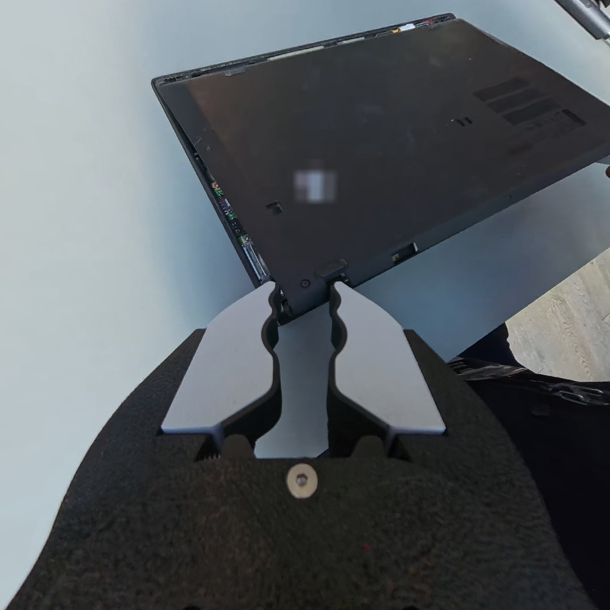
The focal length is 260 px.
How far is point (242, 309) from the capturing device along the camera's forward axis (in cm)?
10.3

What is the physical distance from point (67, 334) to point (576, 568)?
0.359 m

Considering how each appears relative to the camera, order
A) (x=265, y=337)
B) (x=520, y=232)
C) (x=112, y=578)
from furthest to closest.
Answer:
1. (x=520, y=232)
2. (x=265, y=337)
3. (x=112, y=578)

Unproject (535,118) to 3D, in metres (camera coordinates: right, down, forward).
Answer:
(0.176, -0.142, 0.195)

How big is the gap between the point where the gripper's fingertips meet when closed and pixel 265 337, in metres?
0.059

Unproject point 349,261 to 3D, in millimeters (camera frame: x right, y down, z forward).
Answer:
(24, -24, 139)

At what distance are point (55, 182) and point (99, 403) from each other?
0.158 meters

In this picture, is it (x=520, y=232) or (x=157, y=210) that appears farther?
(x=520, y=232)

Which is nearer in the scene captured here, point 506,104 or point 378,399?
point 378,399

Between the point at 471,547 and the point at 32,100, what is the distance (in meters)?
0.321

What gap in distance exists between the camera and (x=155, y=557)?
4.0 cm

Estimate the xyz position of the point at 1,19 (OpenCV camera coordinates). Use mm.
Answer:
(-217, -204, 183)

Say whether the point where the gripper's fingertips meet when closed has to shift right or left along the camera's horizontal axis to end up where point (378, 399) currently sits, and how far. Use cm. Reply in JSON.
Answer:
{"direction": "right", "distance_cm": 2.1}

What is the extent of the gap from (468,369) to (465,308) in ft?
0.256

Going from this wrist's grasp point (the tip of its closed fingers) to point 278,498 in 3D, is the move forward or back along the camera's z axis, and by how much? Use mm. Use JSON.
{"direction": "back", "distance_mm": 97}

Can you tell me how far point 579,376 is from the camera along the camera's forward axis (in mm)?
1276

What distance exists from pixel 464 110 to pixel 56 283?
0.319 meters

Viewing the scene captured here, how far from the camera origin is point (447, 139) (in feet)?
0.588

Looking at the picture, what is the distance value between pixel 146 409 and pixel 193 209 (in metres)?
0.176

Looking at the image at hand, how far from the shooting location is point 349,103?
18.6 cm

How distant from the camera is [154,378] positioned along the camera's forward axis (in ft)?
0.243

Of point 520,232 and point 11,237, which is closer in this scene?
point 11,237

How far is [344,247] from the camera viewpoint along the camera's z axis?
0.468ft

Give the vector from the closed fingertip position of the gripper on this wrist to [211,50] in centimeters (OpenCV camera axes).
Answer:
(-7.9, -20.6, 7.4)

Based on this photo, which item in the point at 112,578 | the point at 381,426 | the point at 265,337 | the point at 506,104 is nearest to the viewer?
the point at 112,578

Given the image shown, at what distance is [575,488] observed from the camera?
0.587ft

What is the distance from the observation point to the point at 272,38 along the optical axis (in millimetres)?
232
